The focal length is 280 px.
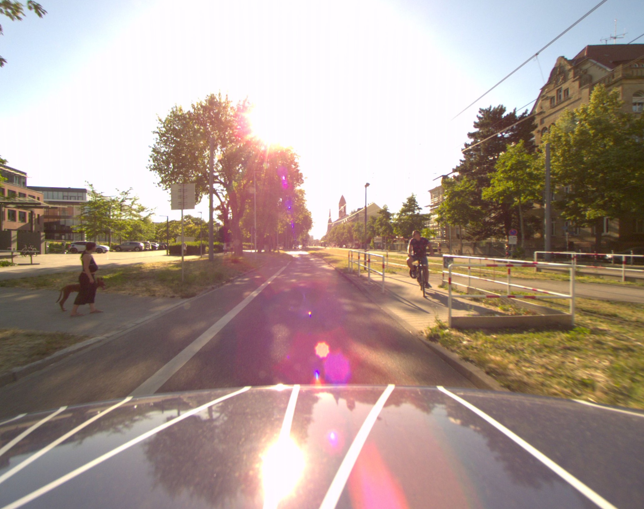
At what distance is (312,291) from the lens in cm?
995

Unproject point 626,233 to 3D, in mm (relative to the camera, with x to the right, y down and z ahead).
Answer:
(30859, -2264, 31639)

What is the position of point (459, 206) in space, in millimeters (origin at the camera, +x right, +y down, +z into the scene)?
(16214, -5789, 35086)

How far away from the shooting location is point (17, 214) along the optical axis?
49329mm

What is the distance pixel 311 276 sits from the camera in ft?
48.0

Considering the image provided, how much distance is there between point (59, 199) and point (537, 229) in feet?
331

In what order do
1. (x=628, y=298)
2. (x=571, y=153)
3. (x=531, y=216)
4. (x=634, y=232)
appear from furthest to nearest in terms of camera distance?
(x=531, y=216) > (x=634, y=232) > (x=571, y=153) > (x=628, y=298)

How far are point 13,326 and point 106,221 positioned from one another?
162ft

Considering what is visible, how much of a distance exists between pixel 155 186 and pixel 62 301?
22.1 metres

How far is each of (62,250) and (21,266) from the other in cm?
2412

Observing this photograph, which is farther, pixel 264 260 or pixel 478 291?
pixel 264 260

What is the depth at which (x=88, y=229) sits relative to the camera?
42.8m

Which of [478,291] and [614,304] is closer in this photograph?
[614,304]

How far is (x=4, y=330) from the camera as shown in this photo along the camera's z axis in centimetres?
496

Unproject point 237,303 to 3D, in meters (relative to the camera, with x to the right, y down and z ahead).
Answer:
(-2.55, 1.46, 8.10)

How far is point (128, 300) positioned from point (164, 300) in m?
1.05

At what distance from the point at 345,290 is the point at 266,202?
26.2 m

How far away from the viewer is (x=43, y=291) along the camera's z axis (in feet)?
27.1

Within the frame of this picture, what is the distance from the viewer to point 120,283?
10.4 meters

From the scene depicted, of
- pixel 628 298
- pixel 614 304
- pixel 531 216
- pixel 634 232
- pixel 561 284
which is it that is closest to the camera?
pixel 614 304

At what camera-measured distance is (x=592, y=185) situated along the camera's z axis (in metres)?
24.2

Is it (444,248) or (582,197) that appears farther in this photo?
(444,248)

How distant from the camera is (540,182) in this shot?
2572 centimetres
